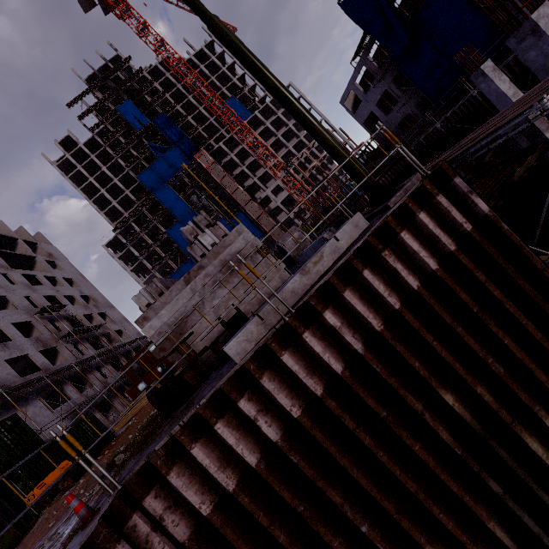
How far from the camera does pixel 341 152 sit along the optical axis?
20.1 feet

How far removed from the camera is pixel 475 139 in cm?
527

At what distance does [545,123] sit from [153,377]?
120 ft

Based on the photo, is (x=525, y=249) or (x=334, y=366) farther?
(x=525, y=249)

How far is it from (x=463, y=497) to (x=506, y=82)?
1512 cm

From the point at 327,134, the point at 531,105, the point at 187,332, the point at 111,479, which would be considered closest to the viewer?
the point at 531,105

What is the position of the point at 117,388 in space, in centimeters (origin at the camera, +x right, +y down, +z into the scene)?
(-1914, 1390, 3356)

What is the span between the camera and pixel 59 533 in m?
5.39

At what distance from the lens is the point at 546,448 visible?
4.98 m

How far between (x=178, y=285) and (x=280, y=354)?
166 inches

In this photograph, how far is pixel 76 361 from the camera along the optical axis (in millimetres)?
28609

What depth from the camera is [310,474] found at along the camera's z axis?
14.5ft

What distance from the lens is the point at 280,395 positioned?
4.48 meters

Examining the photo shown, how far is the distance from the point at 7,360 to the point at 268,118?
71403 mm

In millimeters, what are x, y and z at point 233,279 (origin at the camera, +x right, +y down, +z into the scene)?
(-1125, 130, 7582)

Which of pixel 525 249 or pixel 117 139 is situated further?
pixel 117 139

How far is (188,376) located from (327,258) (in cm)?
428

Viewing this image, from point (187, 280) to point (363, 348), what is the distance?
5.03 meters

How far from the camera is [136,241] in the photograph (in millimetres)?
63094

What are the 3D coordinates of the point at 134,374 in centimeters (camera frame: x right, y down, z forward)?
(-1699, 1211, 3325)

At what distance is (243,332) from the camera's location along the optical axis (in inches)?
198

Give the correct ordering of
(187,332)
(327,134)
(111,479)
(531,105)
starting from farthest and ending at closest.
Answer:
(187,332) > (327,134) > (111,479) > (531,105)

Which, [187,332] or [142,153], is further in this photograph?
[142,153]
